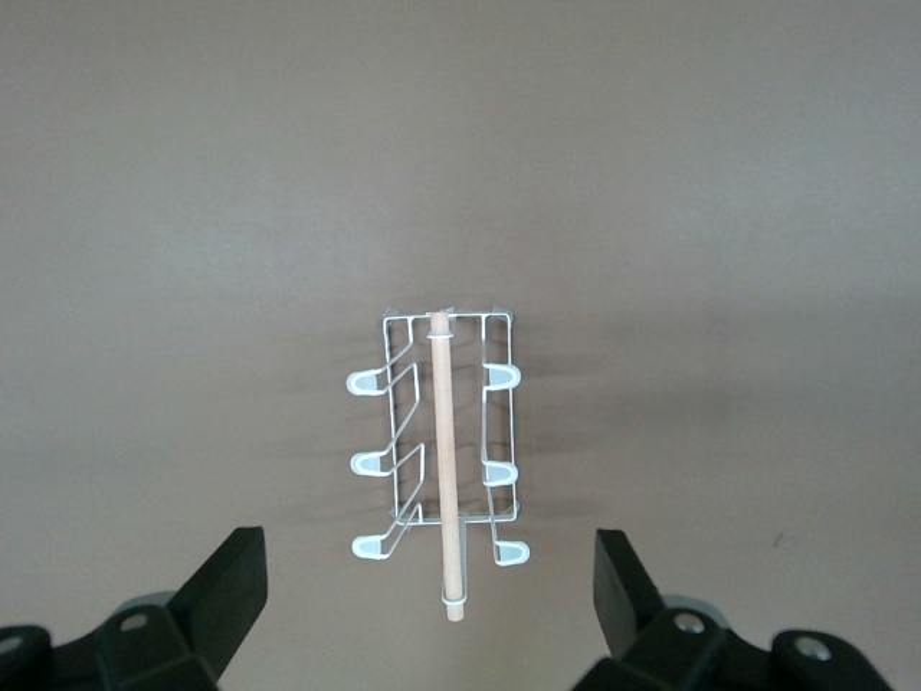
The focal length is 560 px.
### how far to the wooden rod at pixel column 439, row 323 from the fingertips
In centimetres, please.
About 26.2 centimetres.

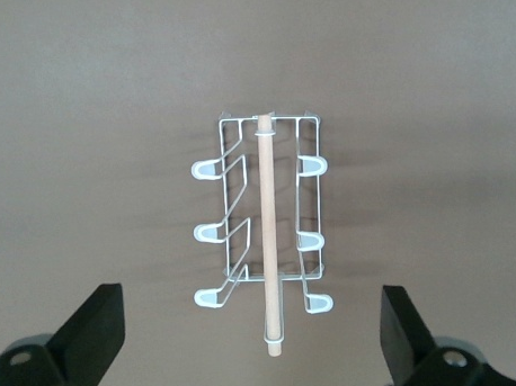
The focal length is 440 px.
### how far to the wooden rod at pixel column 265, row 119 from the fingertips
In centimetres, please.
About 26.6 centimetres.

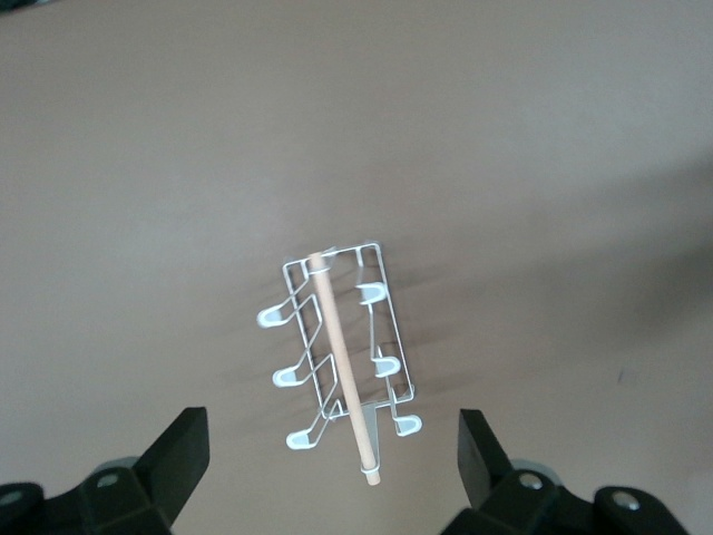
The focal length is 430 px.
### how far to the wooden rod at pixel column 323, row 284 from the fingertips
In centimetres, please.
About 26.2 centimetres.

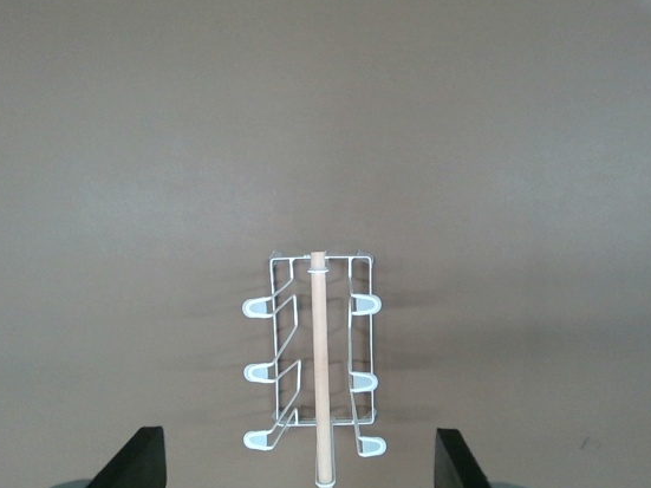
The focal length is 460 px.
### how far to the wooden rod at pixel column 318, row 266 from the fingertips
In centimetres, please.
About 27.5 centimetres.

